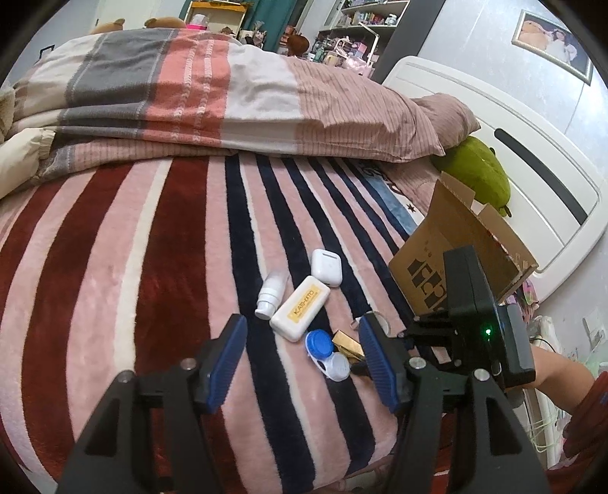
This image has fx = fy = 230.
- Tell me if the small white bottle at pixel [269, 296] is beyond 60 cm from the camera. (Y/N)
- N
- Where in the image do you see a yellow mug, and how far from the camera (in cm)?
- I can't tell, because I don't see any yellow mug.
- Is a white earbud case visible? (Y/N)
- Y
- What's the depth of the green plush toy in this frame (cm)?
- Relative to the camera, the green plush toy sits at a depth of 58.5 cm.
